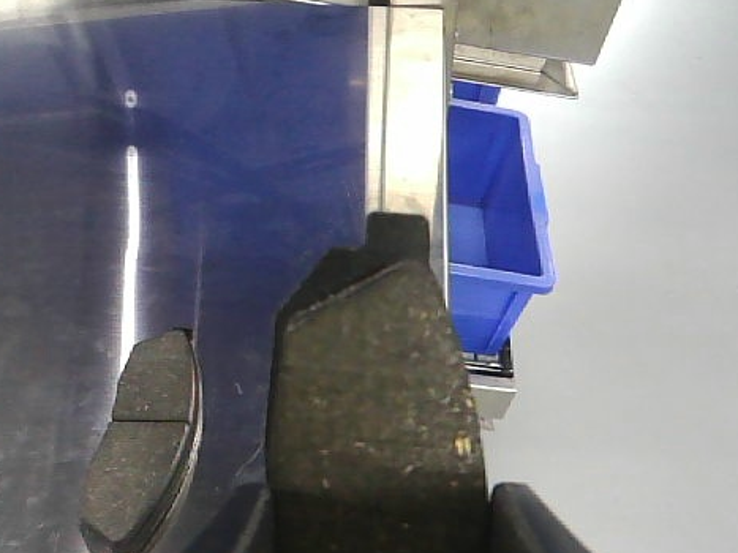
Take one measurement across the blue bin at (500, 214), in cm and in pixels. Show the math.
True size: about 35.9 cm
Endpoints: (498, 108), (503, 344)
Apparent size = sqrt((503 - 498)^2 + (344 - 108)^2) = 236 px
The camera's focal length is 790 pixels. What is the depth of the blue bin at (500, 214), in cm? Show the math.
Depth = focal length * true size / apparent size = 790 * 35.9 / 236 = 120.2 cm
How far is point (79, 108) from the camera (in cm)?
47.0
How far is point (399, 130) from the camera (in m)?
0.47
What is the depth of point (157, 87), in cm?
48.5
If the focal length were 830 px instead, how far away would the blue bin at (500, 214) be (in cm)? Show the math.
Depth = focal length * true size / apparent size = 830 * 35.9 / 236 = 126.3 cm
